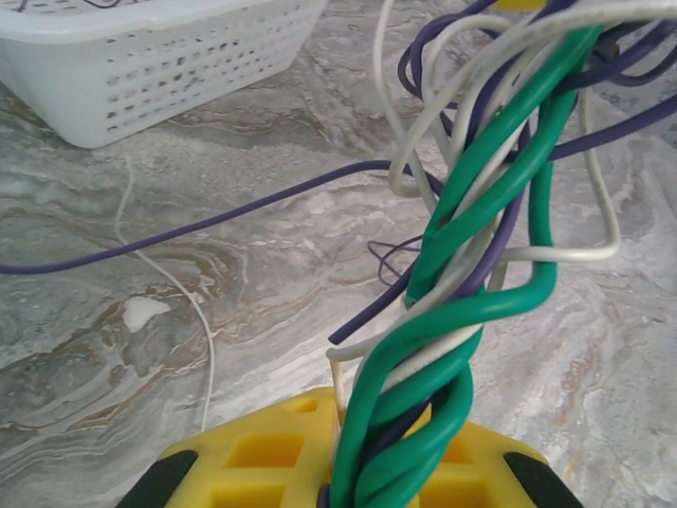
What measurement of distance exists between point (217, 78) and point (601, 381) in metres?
0.33

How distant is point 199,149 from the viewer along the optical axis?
28.5 cm

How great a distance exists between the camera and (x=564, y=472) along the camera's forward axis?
230 mm

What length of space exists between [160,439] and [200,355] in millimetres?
42

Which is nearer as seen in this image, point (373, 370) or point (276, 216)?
point (373, 370)

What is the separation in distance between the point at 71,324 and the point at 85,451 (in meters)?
0.06

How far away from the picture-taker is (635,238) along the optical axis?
14.82 inches

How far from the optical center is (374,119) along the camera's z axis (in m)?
0.36

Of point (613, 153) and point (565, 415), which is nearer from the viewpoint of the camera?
point (565, 415)

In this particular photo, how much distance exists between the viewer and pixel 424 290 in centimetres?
6.2

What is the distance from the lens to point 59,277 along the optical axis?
0.689 ft

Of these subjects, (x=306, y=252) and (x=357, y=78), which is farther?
(x=357, y=78)

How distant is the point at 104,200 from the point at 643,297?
400mm

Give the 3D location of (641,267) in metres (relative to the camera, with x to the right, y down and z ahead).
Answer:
(0.257, 0.011, 0.355)

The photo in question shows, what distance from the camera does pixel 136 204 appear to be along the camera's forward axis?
0.25m

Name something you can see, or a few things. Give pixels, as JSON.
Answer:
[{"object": "cables", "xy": [467, 265]}, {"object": "thin white wire", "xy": [202, 319]}]

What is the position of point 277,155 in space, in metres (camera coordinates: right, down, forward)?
(-0.048, -0.073, 0.304)

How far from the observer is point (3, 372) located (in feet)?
0.59
